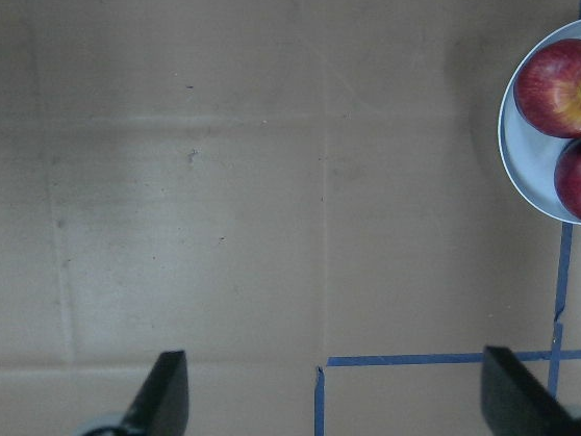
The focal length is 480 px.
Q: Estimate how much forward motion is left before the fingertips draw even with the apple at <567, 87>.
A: The axial distance from the jaws to the apple at <567, 87> is 220 millimetres.
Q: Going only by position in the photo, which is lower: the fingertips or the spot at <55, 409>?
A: In the photo, the spot at <55, 409> appears lower than the fingertips.
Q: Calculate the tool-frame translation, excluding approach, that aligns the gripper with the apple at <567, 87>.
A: The in-plane displacement from the gripper axis to the apple at <567, 87> amounts to 193 millimetres right and 112 millimetres up.
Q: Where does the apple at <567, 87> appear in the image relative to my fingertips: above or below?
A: In the image, the apple at <567, 87> is above the fingertips.
